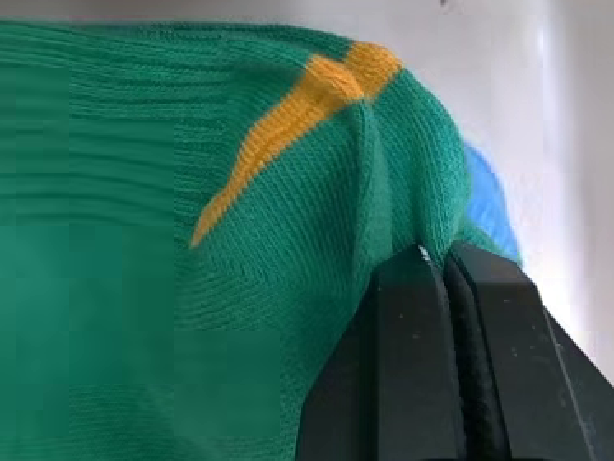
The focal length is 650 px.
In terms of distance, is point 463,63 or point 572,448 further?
point 463,63

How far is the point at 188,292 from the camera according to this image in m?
0.116

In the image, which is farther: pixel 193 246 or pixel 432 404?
pixel 193 246

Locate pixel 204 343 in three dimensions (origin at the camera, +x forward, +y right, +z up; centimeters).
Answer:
(11.6, -1.7, -1.9)

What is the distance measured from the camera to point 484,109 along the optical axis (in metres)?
0.160

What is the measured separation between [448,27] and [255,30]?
62 mm

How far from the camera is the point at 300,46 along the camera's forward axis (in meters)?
0.107

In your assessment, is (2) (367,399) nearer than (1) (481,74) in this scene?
Yes

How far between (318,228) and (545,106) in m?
0.094

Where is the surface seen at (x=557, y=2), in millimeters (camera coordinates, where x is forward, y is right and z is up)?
(155, 64, 58)

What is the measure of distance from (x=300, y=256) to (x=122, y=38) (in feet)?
0.173

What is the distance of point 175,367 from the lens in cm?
12.2

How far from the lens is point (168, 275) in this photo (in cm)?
12.2

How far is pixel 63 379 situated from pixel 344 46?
0.281ft

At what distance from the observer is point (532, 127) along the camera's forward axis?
0.539 ft

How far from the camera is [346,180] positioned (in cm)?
9.7

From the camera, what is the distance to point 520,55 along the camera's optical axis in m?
0.160

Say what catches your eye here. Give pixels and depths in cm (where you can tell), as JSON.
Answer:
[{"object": "light blue sock", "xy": [491, 196]}, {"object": "green sock", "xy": [73, 297], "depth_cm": 13.3}]
